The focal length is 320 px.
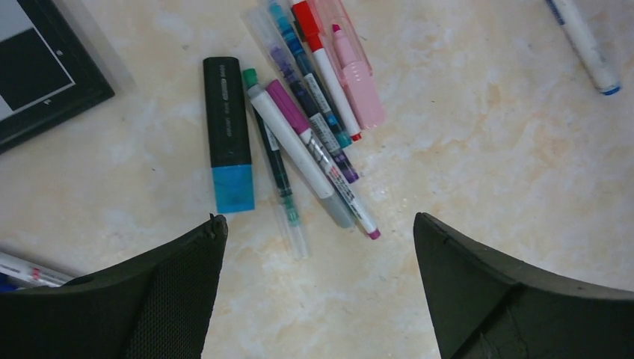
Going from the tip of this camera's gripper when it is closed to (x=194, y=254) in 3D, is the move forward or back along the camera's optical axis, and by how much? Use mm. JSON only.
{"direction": "back", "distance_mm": 41}

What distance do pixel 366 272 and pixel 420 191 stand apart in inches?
3.14

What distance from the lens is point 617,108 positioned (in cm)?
31.2

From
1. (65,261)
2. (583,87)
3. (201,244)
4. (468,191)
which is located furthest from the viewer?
(583,87)

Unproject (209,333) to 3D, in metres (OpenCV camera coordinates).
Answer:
(-0.083, 0.113, 0.236)

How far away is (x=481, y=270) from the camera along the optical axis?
3.47 inches

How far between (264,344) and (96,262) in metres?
0.132

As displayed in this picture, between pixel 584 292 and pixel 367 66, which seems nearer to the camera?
pixel 584 292

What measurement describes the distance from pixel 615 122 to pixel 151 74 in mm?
413

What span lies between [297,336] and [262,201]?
11.0 cm

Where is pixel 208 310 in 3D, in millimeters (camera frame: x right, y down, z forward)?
(-44, 51, 124)

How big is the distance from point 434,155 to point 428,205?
4.1 cm

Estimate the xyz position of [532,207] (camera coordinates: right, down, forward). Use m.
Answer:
(0.195, 0.026, 0.296)

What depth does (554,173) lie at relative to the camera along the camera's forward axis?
0.299m

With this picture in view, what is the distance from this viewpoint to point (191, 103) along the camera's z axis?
0.222 m

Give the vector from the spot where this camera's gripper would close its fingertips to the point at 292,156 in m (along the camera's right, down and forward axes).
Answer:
(-0.021, -0.035, 0.079)

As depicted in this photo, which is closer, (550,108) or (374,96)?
(374,96)

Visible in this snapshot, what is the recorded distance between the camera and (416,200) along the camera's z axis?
0.268 metres

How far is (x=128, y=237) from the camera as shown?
0.219 metres

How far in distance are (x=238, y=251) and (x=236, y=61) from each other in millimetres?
134

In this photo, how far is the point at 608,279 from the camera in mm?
324

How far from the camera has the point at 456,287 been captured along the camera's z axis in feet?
0.341

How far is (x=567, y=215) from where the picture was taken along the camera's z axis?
1.005 ft

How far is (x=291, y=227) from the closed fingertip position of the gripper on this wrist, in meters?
0.096

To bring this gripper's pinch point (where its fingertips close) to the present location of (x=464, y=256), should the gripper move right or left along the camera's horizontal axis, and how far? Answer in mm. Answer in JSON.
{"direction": "right", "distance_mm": 43}

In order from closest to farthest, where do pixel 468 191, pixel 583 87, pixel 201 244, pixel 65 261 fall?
pixel 201 244 < pixel 65 261 < pixel 468 191 < pixel 583 87

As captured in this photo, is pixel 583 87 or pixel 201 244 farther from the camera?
pixel 583 87
